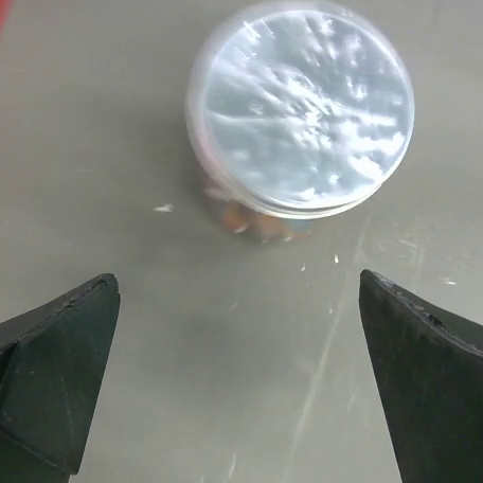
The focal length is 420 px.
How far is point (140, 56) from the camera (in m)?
0.265
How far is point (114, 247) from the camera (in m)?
0.243
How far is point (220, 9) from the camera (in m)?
0.276
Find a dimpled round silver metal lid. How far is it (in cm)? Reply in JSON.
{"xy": [305, 102], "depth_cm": 15.6}
